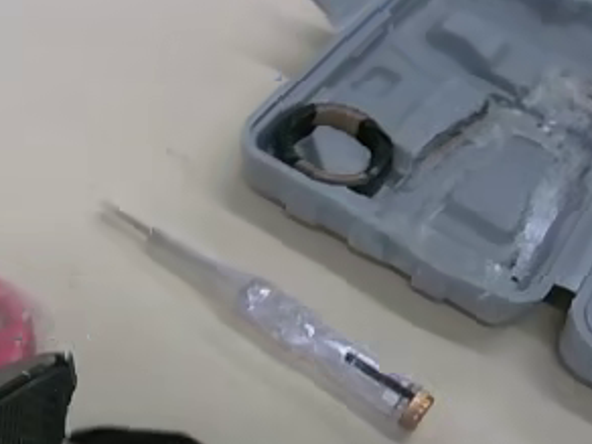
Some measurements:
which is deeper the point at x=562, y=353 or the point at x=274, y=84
The point at x=274, y=84.
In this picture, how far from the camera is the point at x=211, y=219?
286mm.
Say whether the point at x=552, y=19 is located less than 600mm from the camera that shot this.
Yes.
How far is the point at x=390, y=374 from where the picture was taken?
245mm.
